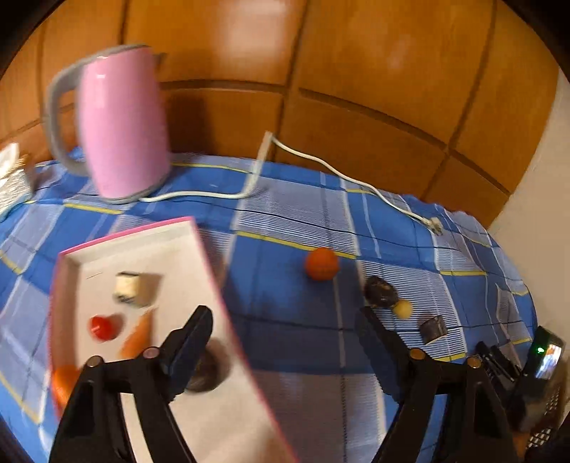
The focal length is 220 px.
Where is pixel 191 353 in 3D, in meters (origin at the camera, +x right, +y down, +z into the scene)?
(-0.039, 0.046, 0.081)

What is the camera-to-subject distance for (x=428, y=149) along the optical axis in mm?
380

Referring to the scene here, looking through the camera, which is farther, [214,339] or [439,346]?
[439,346]

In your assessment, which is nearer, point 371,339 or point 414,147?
point 371,339

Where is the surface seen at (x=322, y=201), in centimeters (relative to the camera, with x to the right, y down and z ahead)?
(6.6, -7.8, 36.2)

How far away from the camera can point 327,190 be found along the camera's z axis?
1.267ft

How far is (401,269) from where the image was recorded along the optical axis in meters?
0.295

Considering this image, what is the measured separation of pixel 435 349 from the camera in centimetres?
21.2

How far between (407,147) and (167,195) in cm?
47.5

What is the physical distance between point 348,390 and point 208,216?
0.265 metres

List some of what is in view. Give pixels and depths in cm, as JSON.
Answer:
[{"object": "orange fruit", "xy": [321, 264], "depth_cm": 23.5}, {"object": "red fruit", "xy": [103, 328], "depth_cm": 13.7}, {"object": "small tan ball", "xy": [403, 308], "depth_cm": 22.7}, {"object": "pale cube", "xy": [127, 287], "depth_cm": 16.2}, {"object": "orange wedge", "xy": [137, 337], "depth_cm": 14.7}, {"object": "dark fruit", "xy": [380, 292], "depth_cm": 22.8}]

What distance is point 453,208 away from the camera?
487mm

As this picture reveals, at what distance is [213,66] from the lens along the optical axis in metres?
0.284

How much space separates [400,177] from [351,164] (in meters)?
0.129

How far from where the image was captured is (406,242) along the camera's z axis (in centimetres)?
33.9

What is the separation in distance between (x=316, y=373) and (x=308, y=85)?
0.436m

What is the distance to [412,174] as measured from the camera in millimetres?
432

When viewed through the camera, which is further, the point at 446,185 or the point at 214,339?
the point at 446,185
